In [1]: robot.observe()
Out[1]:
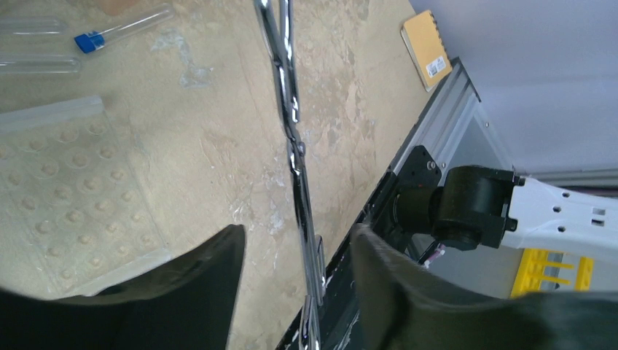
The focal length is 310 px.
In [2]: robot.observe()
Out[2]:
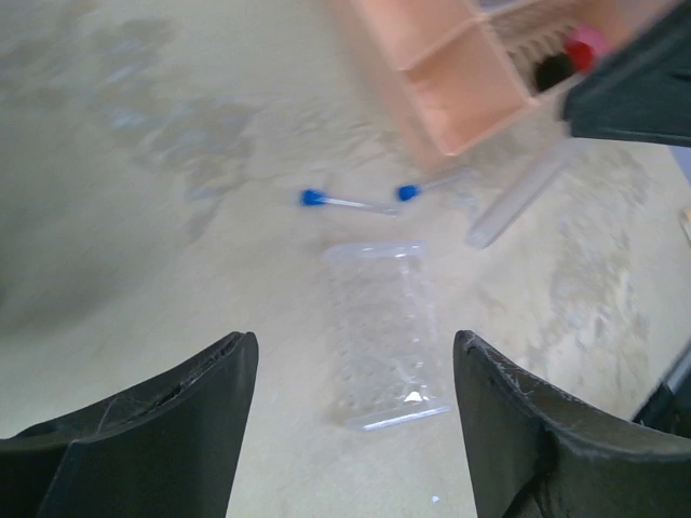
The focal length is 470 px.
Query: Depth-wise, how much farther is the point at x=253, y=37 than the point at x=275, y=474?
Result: 66 millimetres
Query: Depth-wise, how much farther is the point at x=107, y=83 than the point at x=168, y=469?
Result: 250 millimetres
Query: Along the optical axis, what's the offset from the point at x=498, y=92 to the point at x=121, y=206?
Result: -61 millimetres
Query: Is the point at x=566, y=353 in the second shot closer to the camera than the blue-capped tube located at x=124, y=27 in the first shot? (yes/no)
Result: no
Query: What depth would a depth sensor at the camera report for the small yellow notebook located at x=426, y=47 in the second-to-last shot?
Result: 489 millimetres
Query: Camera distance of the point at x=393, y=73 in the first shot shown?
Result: 458 millimetres
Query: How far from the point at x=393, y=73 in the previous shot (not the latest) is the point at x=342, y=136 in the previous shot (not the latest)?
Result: 142 millimetres
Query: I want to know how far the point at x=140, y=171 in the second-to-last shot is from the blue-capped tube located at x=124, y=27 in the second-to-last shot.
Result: 123 millimetres
